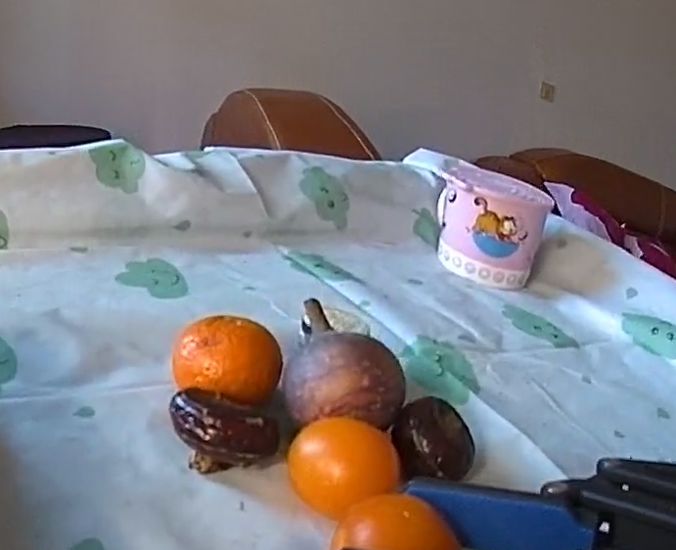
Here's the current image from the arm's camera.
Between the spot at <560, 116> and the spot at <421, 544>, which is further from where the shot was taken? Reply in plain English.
Between the spot at <421, 544> and the spot at <560, 116>, the more distant from the lens is the spot at <560, 116>.
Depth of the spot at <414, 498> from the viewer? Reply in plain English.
Looking through the camera, the spot at <414, 498> is about 15.1 cm away.
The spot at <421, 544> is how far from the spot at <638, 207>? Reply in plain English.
Taking depth into account, the spot at <638, 207> and the spot at <421, 544> are 315.6 cm apart.
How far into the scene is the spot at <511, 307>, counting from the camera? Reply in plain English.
From the lens, the spot at <511, 307> is about 46.1 cm away.
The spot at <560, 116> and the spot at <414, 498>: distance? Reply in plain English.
Going straight from the spot at <560, 116> to the spot at <414, 498> covers 310.8 cm.
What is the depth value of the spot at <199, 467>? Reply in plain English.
From where the picture was taken, the spot at <199, 467> is about 20.0 cm away.
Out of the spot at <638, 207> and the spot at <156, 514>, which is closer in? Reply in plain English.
In this photo, of the spot at <638, 207> and the spot at <156, 514>, the one closer to the camera is the spot at <156, 514>.
